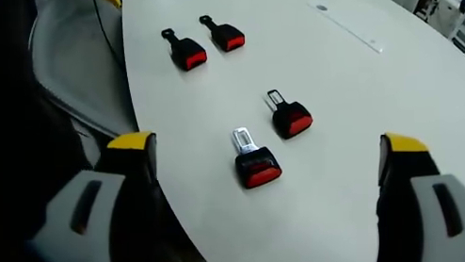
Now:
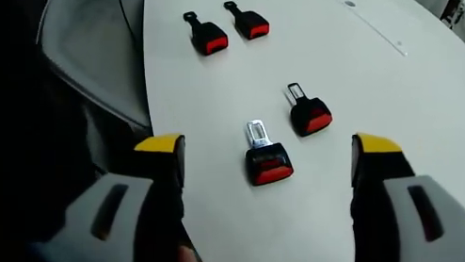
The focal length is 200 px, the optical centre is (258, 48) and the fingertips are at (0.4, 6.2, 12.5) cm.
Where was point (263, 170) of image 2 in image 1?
[253, 174]
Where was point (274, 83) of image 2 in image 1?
[253, 91]
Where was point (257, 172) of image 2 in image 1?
[248, 176]
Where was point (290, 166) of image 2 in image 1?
[278, 167]
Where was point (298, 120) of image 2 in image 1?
[280, 124]
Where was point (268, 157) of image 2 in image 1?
[257, 161]
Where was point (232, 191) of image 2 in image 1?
[228, 195]
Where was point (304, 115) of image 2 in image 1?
[285, 119]
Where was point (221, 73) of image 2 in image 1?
[202, 86]
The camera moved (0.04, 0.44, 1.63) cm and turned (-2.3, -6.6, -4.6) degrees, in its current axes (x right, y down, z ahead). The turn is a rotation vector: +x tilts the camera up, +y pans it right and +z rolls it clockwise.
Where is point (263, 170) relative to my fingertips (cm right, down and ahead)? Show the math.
Match in image 1: (253, 174)
Lens distortion: too large to triangulate
Estimated depth ≈ 19.8 cm
Right of the camera ≈ 0.6 cm
Down from the camera ≈ 13.9 cm
From the fingertips = (right, down, depth) - fingertips = (0.6, 13.9, 19.8) - (0.4, 6.2, 12.5) = (0.2, 7.7, 7.3) cm
Between the fingers? no
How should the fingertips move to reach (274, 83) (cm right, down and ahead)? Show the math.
Match in image 1: (253, 91)
Lens distortion: small
With the camera's turn undone = (253, 91) rotated by (2.3, 6.6, 4.6) degrees = (273, 83)
Shift in x = 273 - 274 = -1 px, too small to triangulate
Estimated depth ≈ 32.8 cm
Right of the camera = (x - centre x) * depth / focal length = (274 - 258) * 32.8 / 200 = 2.6 cm
Down from the camera = (y - centre y) * depth / focal length = (83 - 48) * 32.8 / 200 = 5.7 cm
From the fingertips = (right, down, depth) - fingertips = (2.6, 5.7, 32.8) - (0.4, 6.2, 12.5) = (2.2, -0.5, 20.3) cm
Between the fingers? no
